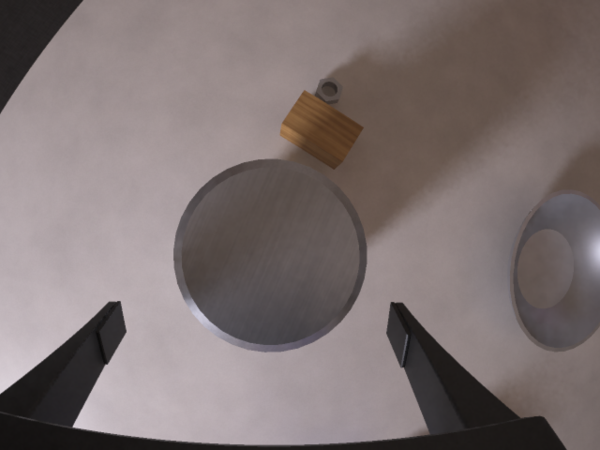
The depth of the bowl seen at (x=562, y=270) is 10.7 in.
The scene depth at the block seen at (x=320, y=129) is 9.1 in.
The nut seen at (x=332, y=84) appears at a camera distance of 10.1 in.
The scene depth at the can seen at (x=270, y=255) is 5.7 in.
Taking depth into account, the block seen at (x=320, y=129) and pixel (x=402, y=88) are 3.2 in apart.
Seen from the camera, pixel (x=560, y=389) lies at a depth of 10.8 in.
The z-distance from the camera to pixel (x=536, y=119) is 10.9 in.
The distance separating the can seen at (x=270, y=255) and pixel (x=231, y=43) is roughly 7.1 in.
